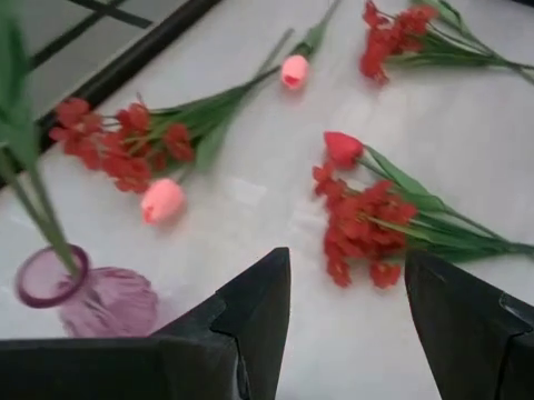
Question: Q: lateral offset of the purple vase from the end effector's fingertips.
1) 14 cm left
2) 14 cm right
Answer: 1

Question: How much space is there between your fingertips and the red tulip at (345,146)?
1) 27 cm
2) 17 cm
Answer: 1

